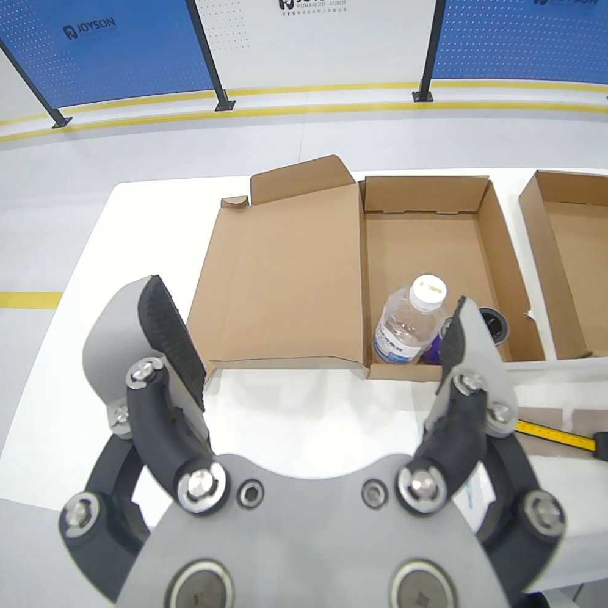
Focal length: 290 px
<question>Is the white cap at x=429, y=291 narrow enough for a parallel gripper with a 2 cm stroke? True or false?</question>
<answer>false</answer>
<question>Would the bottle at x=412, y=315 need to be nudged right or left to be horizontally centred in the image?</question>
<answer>left</answer>
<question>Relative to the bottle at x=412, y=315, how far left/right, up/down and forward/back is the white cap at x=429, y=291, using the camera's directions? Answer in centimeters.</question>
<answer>0.7 right, 2.4 up, 2.5 back</answer>
